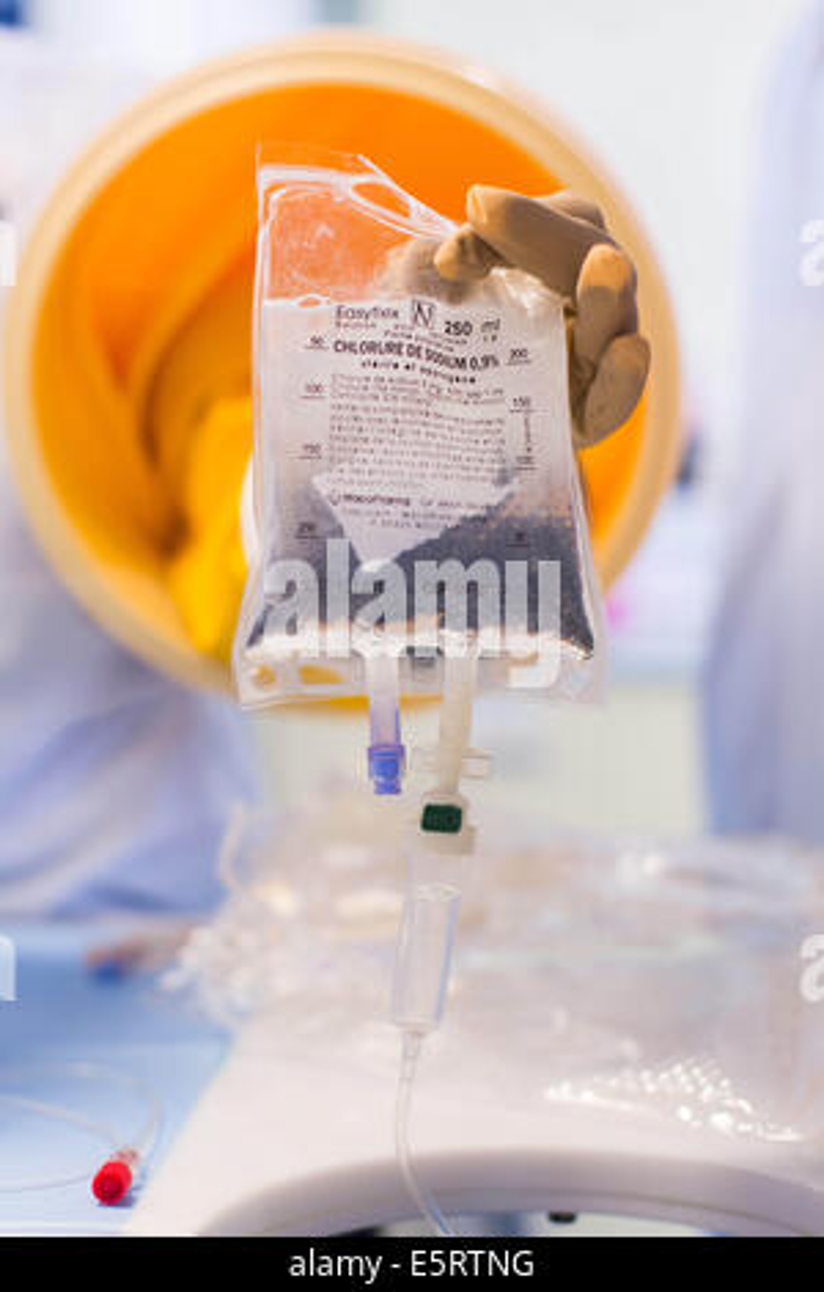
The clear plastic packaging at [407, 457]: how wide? ~111 millimeters
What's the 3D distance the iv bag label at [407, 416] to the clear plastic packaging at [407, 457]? ~15 millimeters
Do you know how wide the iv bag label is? ~103 millimeters
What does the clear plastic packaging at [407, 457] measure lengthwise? ~190 millimeters
